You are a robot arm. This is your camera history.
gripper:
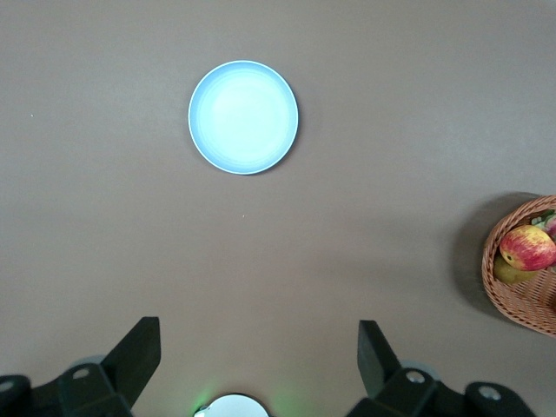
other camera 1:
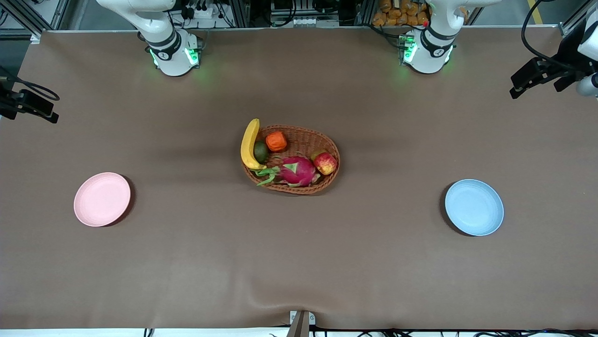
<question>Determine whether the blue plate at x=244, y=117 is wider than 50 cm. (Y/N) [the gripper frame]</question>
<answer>N</answer>
